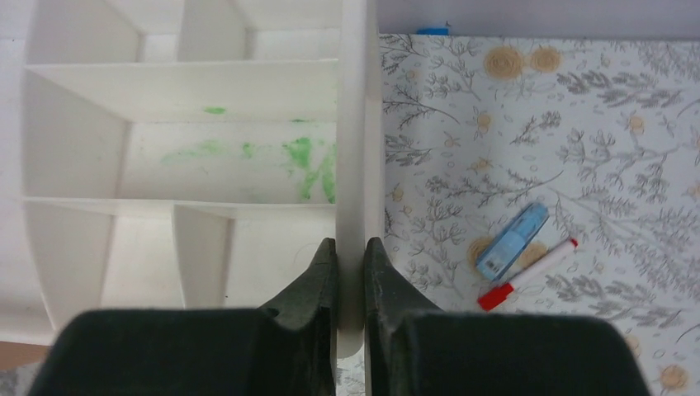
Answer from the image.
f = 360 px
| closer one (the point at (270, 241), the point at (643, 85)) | the point at (270, 241) |
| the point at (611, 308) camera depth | 0.315 m |
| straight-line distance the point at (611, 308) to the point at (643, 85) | 0.215 m |
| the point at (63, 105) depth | 0.183 m |
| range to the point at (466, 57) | 0.382 m |
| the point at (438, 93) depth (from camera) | 0.381 m |
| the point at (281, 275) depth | 0.188 m |
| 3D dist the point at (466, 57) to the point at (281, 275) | 0.318 m |
